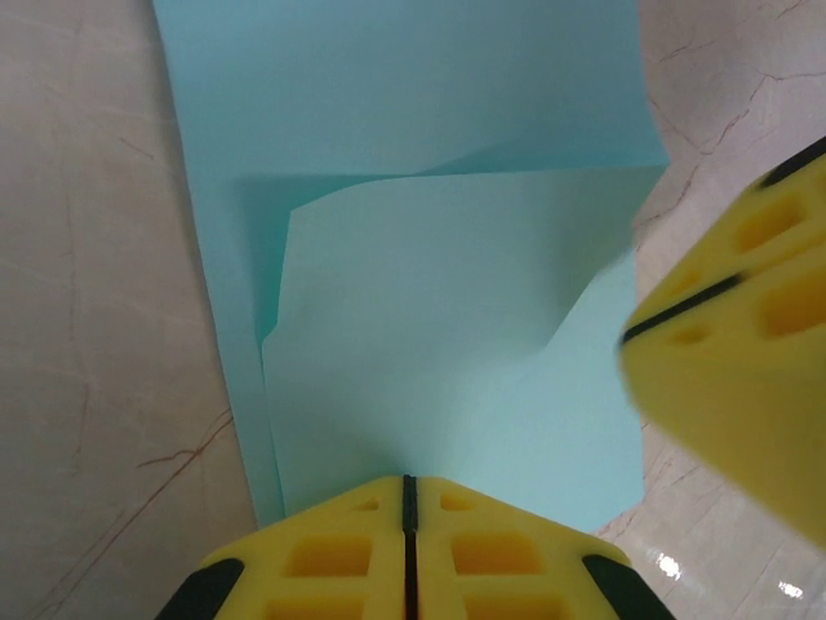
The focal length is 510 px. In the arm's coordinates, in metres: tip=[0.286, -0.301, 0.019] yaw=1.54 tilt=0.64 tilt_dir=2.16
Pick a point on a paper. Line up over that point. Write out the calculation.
Paper: at (431, 167)
Where the gripper would land: (403, 498)
Gap right in the picture ≈ 0.005 m
Gap up in the picture ≈ 0.060 m
Picture right, in the arm's axes = (cos(yaw), sin(yaw)) = (cos(1.54), sin(1.54)) = (0.031, 1.000)
Picture up, in the arm's axes = (-sin(yaw), cos(yaw)) = (-1.000, 0.031)
Move = gap right · picture right + gap up · picture up = 0.005 · (0.031, 1.000) + 0.060 · (-1.000, 0.031) = (-0.060, 0.007) m
New position = tip + move = (0.286, -0.301) + (-0.060, 0.007) = (0.226, -0.294) m
Distance to move = √((-0.060)² + 0.007²) = 0.060 m
Lined up to begin with (within 0.02 m)? 0.060 ≥ 0.02, so no
